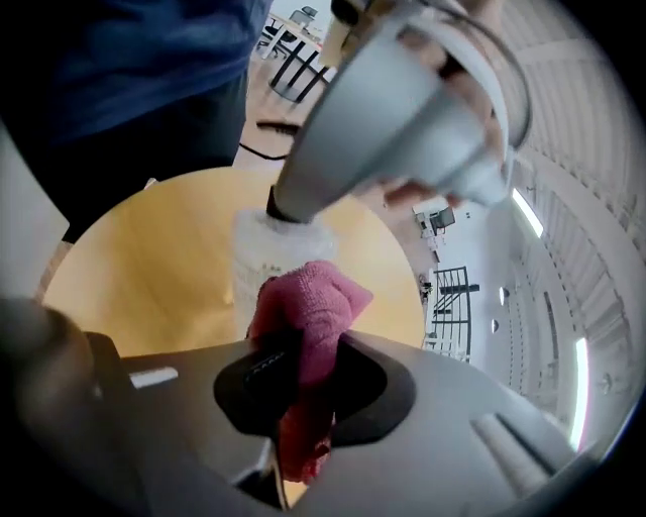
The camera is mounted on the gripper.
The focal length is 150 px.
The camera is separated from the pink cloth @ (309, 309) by 3.6 inches.
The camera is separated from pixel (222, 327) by 5.2 inches.
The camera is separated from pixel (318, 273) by 3.9 inches.
